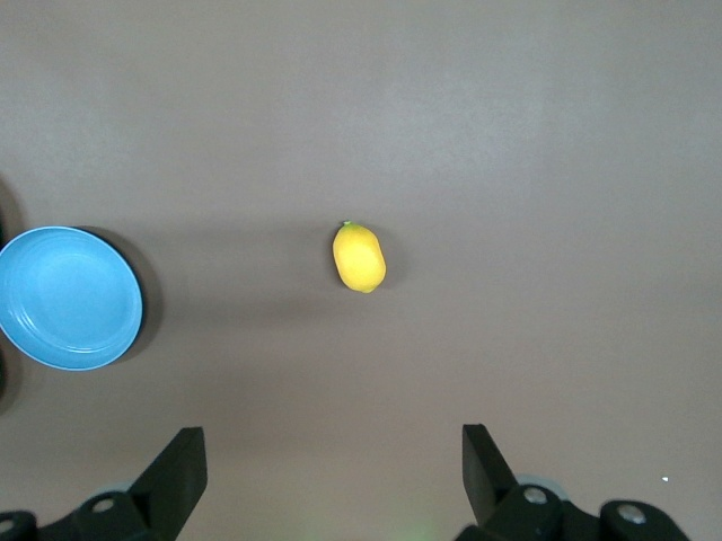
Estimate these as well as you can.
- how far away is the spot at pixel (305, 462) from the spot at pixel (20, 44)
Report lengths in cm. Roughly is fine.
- 66 centimeters or so.
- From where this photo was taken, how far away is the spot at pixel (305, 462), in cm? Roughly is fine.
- 65 centimeters, roughly.
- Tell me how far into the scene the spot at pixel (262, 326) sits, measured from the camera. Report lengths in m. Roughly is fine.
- It's roughly 0.60 meters from the lens.
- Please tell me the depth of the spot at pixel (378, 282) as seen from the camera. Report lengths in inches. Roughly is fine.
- Depth: 21 inches.
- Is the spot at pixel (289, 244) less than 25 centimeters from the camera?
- no
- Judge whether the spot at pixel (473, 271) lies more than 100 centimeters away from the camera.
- no
